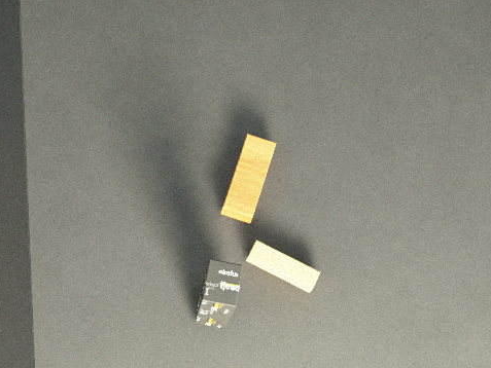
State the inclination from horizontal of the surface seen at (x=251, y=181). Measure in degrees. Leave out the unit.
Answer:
0
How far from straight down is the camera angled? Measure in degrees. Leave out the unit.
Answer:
19
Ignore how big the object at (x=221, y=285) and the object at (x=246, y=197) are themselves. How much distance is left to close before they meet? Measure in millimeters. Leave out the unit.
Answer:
71
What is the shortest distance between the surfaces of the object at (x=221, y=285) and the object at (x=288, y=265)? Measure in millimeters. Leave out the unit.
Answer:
34
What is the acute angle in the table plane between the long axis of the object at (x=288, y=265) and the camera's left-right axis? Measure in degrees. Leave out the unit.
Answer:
26
